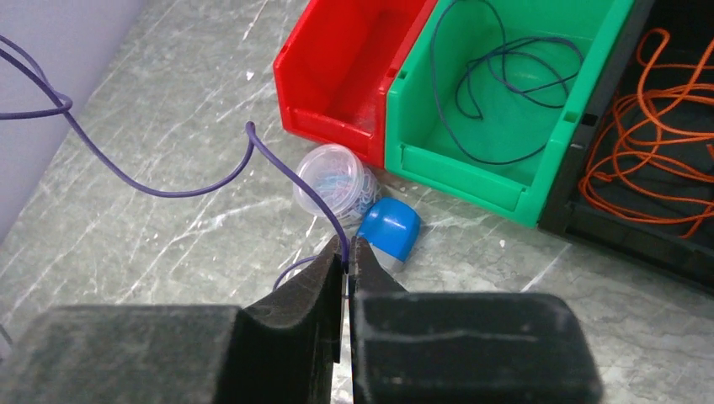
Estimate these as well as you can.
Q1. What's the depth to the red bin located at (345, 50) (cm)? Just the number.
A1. 37.2

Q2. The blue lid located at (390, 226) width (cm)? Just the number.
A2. 4.5

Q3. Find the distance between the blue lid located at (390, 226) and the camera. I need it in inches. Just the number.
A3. 11.4

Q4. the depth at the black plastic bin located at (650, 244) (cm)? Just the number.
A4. 20.3

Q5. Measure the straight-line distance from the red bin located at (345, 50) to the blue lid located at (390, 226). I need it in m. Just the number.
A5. 0.197

